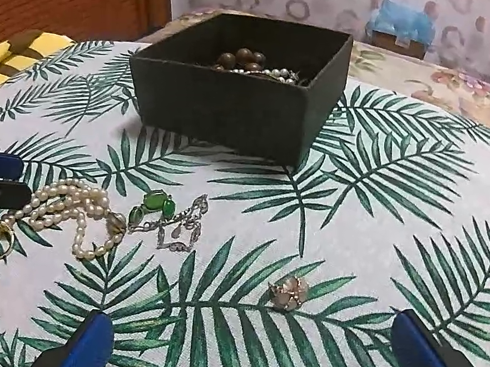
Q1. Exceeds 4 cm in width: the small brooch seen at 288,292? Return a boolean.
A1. False

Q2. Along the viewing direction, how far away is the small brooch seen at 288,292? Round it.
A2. It's 0.15 m away.

